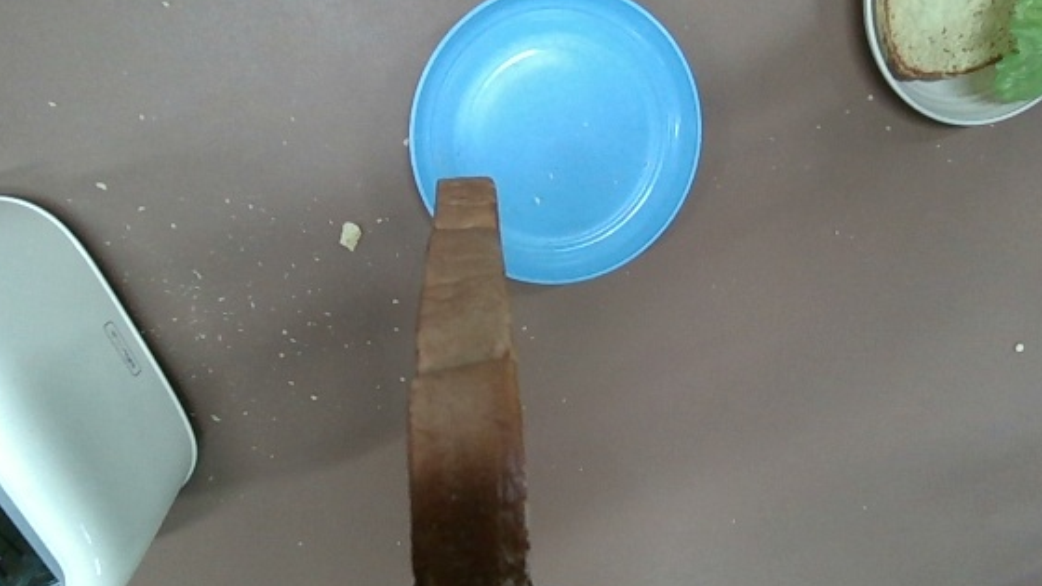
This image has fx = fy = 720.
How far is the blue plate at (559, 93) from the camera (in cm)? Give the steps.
Actual size ≈ 19.8 cm
Edge pixels: (445, 35), (671, 219)
Apparent size = √((671 − 445)² + (219 − 35)²) = 291 px
Distance from the camera = focal length × actual size / apparent size = 720 × 19.8 / 291 = 49.0 cm
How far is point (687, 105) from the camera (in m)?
0.494
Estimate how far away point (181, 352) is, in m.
0.498
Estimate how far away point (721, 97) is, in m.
0.515
